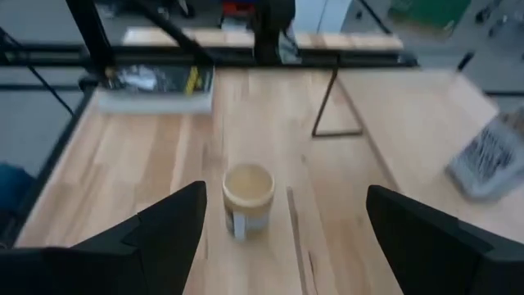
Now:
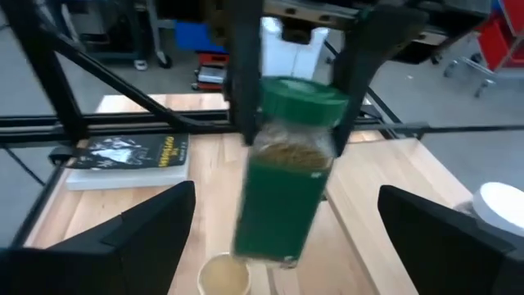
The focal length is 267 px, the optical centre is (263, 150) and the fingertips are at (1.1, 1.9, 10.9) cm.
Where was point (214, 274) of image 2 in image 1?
[237, 177]
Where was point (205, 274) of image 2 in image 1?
[230, 179]
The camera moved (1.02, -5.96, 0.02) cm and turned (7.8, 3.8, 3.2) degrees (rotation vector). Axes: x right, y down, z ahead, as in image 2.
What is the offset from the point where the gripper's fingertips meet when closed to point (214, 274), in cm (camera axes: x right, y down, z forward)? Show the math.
In image 1: (237, 177)
Lens distortion: small
Corrected for the turn = (237, 177) rotated by (-7.8, -3.8, -3.2) degrees = (221, 217)
Disparity in y = 217 - 274 = -57 px
Pixels from centre = 217 - 150 = 67 px
Depth = (focal length × move down - pixels from centre × move ahead) / disparity = (267 × (-5.96) - 67 × 0.02) / (-57) = (-1591.32 - 1.34) / (-57) = -1592.66 / (-57) = 27.9 cm
Right of the camera = (x - centre x) × depth / focal length = (214 - 263) × 27.9 / 267 = -5.1 cm
Down from the camera = (y - centre y) × depth / focal length = (274 - 150) × 27.9 / 267 = 13.0 cm
Offset = (right, down, depth) - fingertips = (-5.1, 13.0, 27.9) - (1.1, 1.9, 10.9) = (-6.2, 11.1, 17.0) cm
Is that point where the fingertips would close? no
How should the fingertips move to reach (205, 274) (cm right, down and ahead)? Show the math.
In image 1: (230, 179)
Lens distortion: small
Corrected for the turn = (230, 179) rotated by (-7.8, -3.8, -3.2) degrees = (214, 219)
Disparity in y = 219 - 274 = -55 px
Pixels from centre = 219 - 150 = 69 px
Depth = (focal length × move down - pixels from centre × move ahead) / disparity = (267 × (-5.96) - 69 × 0.02) / (-55) = (-1591.32 - 1.38) / (-55) = -1592.7 / (-55) = 29.0 cm
Right of the camera ≈ -6.3 cm
Down from the camera ≈ 13.6 cm
Offset = (right, down, depth) - fingertips = (-6.3, 13.6, 29.0) - (1.1, 1.9, 10.9) = (-7.4, 11.7, 18.1) cm
Is that point where the fingertips would close? no
